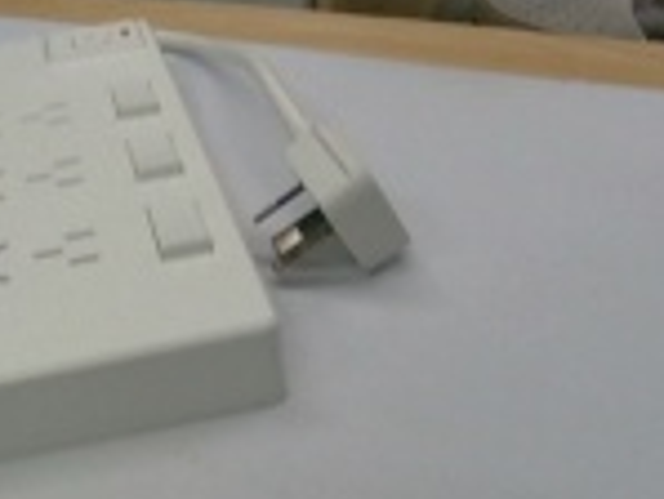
At which pixel can you see the strip, and how far away, in centimetres? -> (86, 256), 25.0 centimeters
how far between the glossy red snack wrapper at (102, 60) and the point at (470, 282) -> not in this picture
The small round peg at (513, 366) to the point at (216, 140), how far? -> not in the image
